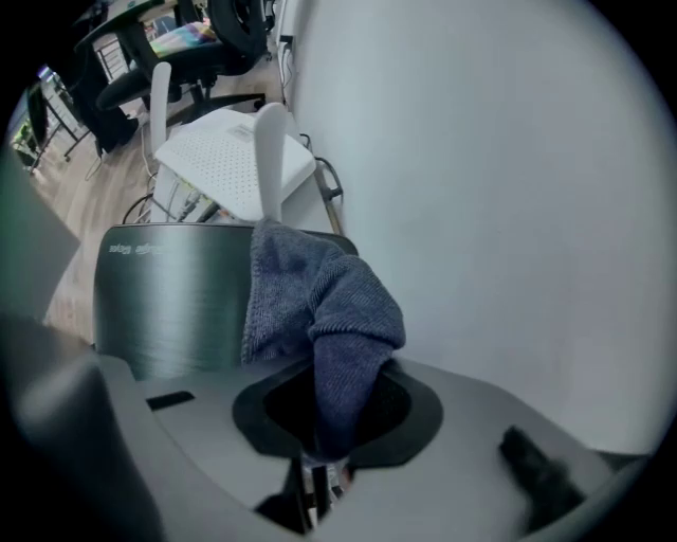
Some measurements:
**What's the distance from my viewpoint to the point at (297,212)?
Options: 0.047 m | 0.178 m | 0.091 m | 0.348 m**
0.178 m

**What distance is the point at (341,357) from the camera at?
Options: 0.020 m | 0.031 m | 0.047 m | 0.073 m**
0.073 m

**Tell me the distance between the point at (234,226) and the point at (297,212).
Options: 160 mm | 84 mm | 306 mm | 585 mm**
84 mm

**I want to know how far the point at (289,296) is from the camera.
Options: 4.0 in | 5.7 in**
4.0 in

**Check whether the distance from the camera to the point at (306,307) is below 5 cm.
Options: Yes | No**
No

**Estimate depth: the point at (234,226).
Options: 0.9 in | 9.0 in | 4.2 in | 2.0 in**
4.2 in

